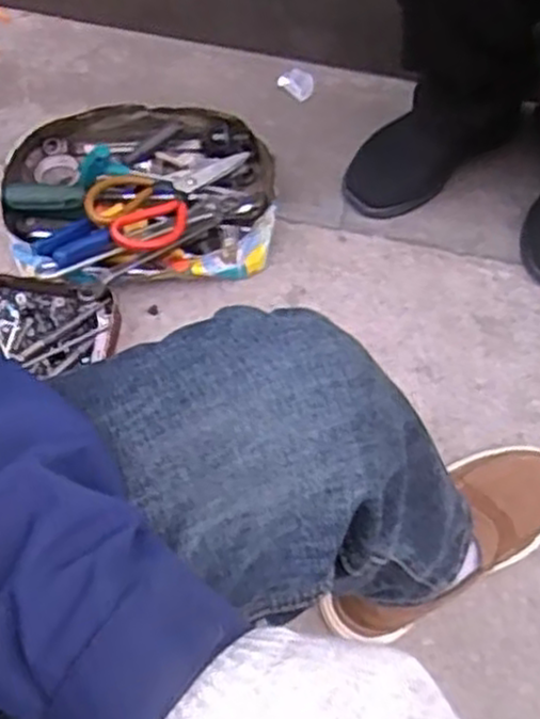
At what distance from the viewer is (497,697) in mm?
799

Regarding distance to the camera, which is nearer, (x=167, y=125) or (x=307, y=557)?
(x=307, y=557)

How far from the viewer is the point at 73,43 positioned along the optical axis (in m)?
1.086

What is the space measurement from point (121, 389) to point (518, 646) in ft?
1.911

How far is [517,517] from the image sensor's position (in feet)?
2.658

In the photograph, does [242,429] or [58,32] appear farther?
[58,32]

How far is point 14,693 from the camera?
0.998 feet

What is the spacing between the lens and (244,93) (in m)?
1.085

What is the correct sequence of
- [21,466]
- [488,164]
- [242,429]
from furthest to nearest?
[488,164], [242,429], [21,466]

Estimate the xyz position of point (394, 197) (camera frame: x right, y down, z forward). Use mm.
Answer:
(148, -193, 984)

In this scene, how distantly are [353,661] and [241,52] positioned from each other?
943 mm

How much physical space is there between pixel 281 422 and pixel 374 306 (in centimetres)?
59.7

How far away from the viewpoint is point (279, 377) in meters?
0.369

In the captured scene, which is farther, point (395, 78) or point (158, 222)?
point (395, 78)

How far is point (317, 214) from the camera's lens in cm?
97.5

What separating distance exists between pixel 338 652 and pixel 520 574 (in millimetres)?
607

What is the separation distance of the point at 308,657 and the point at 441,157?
779mm

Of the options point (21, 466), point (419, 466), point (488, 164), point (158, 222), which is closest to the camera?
point (21, 466)

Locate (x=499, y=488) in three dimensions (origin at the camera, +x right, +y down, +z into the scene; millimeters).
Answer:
(222, 123, 824)

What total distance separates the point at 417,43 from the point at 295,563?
1.923 feet

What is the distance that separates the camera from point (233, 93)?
1087mm

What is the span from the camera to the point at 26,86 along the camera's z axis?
3.486ft

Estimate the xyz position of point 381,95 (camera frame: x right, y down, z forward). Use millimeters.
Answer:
(149, -352, 1089)
